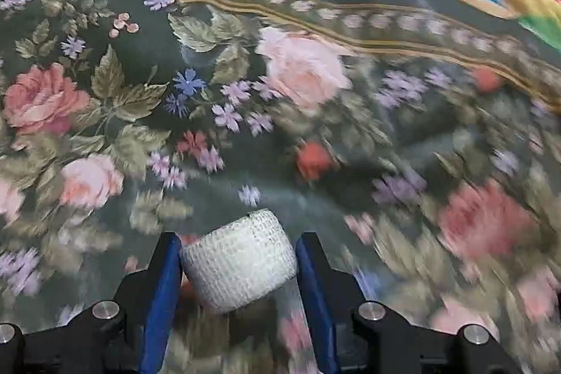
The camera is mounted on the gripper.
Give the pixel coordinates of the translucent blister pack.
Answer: I can't see the translucent blister pack here.
